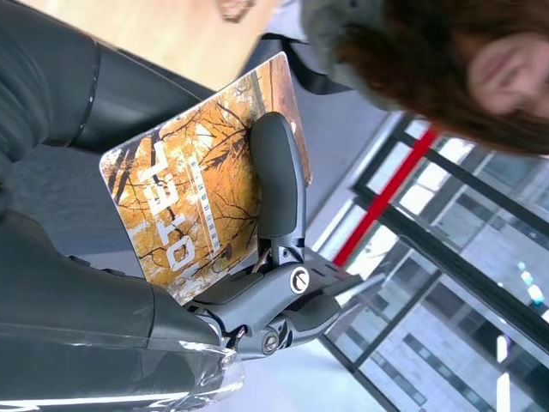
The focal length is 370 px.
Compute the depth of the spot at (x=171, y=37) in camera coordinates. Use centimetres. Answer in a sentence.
The camera sees the spot at (x=171, y=37) at a depth of 48.5 cm.
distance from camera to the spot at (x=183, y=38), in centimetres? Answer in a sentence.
The distance between the lens and the spot at (x=183, y=38) is 49.8 cm.
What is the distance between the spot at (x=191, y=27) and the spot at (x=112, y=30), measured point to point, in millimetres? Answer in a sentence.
The real-world distance between the spot at (x=191, y=27) and the spot at (x=112, y=30) is approximately 110 mm.
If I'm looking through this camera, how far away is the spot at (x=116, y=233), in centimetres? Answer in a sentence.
The camera is separated from the spot at (x=116, y=233) by 166.8 cm.
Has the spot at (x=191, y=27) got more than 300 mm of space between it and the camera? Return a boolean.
true
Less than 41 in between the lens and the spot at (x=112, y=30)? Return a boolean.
true
